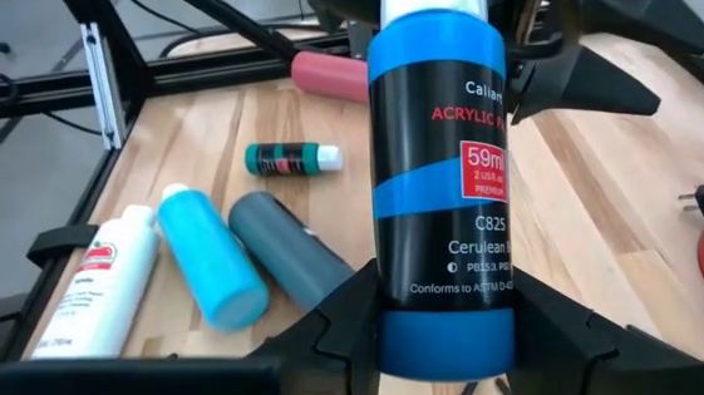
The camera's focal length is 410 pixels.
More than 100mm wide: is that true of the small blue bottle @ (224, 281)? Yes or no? no
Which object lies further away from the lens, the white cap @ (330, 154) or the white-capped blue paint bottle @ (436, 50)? The white cap, I'd say.
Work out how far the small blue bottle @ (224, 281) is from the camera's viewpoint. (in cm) The small blue bottle @ (224, 281) sits about 30.6cm away.
